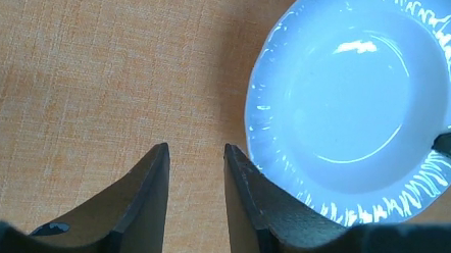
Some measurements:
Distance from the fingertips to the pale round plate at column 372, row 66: 238 mm.
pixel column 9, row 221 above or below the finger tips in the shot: Below.
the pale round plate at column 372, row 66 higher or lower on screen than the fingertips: Higher.
